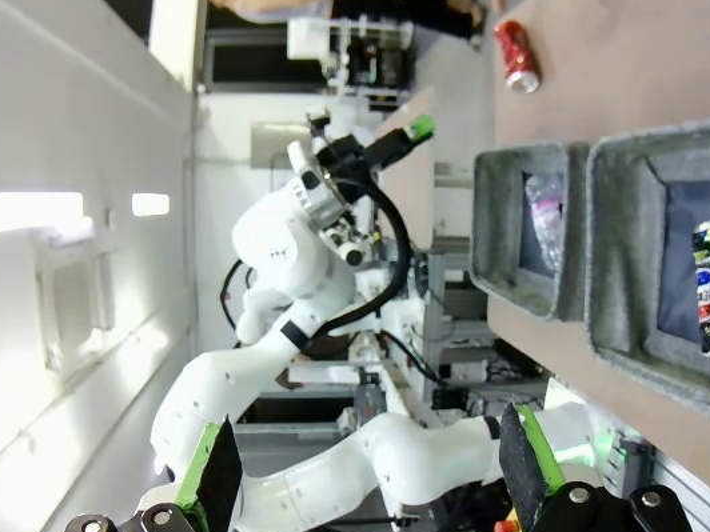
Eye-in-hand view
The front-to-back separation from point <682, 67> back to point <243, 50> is 5.70 m.
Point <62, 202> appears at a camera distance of 2.58 m.
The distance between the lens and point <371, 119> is 6.05 m.
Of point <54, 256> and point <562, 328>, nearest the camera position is point <562, 328>.
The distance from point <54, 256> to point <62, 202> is 0.35 m.
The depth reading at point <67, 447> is 2.45 m.
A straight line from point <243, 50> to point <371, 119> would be 2.01 m long.
